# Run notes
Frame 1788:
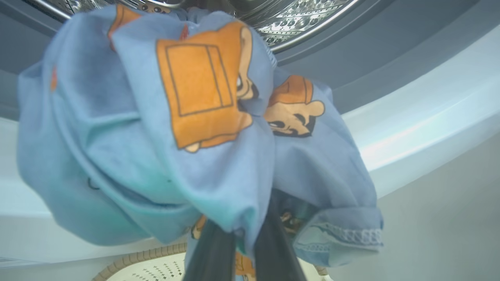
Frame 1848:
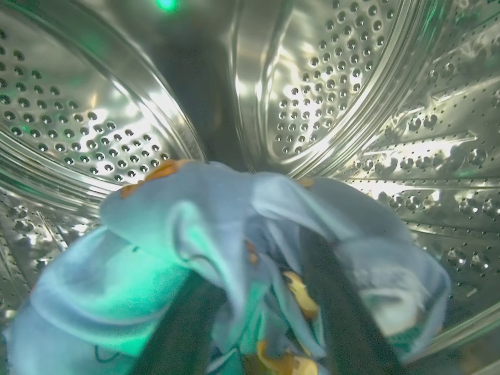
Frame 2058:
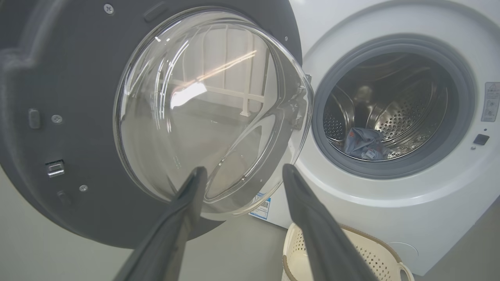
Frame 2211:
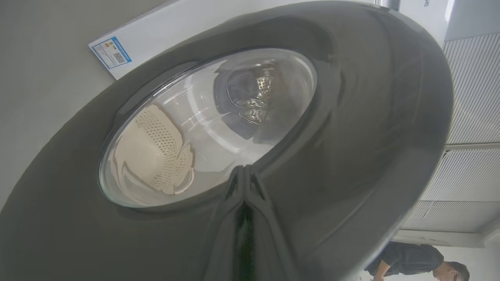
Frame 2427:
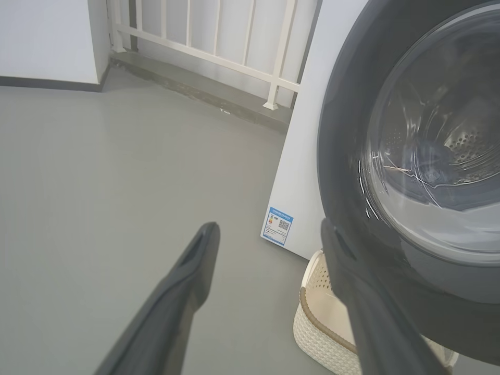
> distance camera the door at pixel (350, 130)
44.4 centimeters
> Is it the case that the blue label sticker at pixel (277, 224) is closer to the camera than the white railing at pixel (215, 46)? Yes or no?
Yes
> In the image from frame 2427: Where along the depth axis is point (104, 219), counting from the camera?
68.4 centimeters
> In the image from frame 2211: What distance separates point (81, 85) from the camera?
49.2 centimeters
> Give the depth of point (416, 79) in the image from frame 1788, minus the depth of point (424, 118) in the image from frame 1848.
-11.3 centimeters
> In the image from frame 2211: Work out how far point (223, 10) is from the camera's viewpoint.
37.5 centimeters
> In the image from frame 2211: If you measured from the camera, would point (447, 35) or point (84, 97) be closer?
Point (447, 35)
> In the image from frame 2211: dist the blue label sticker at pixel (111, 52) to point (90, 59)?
6.3 centimeters
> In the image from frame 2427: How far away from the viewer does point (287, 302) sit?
57.0 centimeters
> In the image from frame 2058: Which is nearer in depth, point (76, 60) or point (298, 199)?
Point (298, 199)
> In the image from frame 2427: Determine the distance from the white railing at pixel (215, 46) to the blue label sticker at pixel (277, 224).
98.5 centimeters
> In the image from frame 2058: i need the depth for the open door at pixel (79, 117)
16.8 centimeters
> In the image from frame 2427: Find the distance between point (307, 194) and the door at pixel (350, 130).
18.7 centimeters
